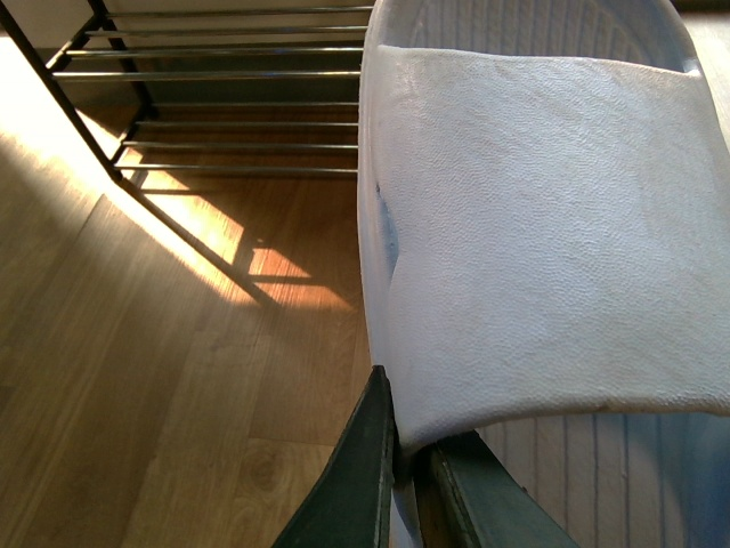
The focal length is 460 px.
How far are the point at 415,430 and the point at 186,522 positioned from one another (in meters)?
0.526

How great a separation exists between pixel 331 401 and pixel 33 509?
1.172ft

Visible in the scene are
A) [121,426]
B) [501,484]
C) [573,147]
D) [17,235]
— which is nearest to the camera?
[501,484]

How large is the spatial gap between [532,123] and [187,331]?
0.619 meters

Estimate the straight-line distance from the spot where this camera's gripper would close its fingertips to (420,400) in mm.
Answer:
31

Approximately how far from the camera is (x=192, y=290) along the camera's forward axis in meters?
0.667

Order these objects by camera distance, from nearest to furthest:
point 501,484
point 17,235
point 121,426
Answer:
point 501,484 → point 121,426 → point 17,235

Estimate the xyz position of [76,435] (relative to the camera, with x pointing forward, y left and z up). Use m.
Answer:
(0.557, 0.357, -0.193)

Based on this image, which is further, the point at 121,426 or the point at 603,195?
the point at 121,426

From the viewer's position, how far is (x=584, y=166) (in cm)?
8.1

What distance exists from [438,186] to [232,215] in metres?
0.712

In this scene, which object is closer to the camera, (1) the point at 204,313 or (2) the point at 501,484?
(2) the point at 501,484

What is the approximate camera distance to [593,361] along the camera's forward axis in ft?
0.216

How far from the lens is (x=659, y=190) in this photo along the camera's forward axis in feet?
0.267

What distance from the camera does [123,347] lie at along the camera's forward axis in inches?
24.43

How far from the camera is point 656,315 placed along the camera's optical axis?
69 millimetres

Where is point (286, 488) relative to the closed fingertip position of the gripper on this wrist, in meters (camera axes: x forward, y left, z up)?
(0.402, 0.095, -0.209)

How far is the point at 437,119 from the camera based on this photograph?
0.290 feet

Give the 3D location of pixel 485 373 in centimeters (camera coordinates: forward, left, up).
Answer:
(6.7, -1.8, -1.4)

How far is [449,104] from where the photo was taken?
0.294ft

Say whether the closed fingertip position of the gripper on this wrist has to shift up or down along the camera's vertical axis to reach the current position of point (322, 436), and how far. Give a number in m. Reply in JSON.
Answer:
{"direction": "down", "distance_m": 0.162}

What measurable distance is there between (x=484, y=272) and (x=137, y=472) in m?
0.582

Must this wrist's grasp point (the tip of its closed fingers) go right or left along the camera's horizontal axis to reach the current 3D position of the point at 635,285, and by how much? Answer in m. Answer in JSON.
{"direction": "right", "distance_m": 0.035}

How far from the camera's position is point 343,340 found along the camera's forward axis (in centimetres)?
60.5

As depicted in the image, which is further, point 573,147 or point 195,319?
point 195,319

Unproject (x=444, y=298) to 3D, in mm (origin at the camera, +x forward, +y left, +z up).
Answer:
(74, -13, -3)

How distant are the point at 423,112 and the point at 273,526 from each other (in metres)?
0.502
